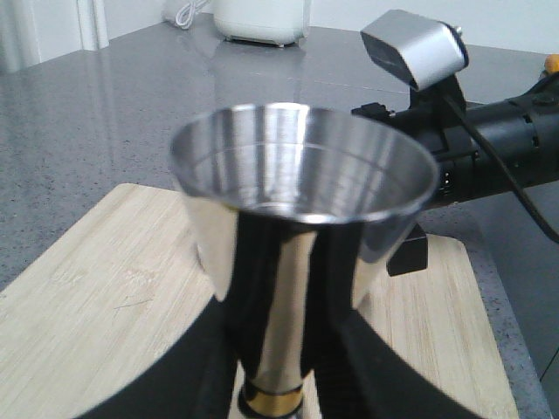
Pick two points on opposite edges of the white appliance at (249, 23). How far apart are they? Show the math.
Actual size ≈ 20.6 cm
Edge pixels: (215, 23), (308, 23)
Size in pixels = 308 − 215 = 93 px
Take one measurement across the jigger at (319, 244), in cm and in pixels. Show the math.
Actual size ≈ 3.7 cm
Edge pixels: (208, 276), (414, 217)
Size in pixels = √((414 − 208)² + (276 − 217)²) = 214 px
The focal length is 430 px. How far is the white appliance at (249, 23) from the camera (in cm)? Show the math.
Distance from the camera = focal length × actual size / size in pixels = 430 × 20.6 / 93 = 95.2 cm
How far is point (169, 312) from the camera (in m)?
0.244
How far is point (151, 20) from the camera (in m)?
1.016
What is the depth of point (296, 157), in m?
0.099
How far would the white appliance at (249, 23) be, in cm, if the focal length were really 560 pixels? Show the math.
Distance from the camera = focal length × actual size / size in pixels = 560 × 20.6 / 93 = 124.0 cm
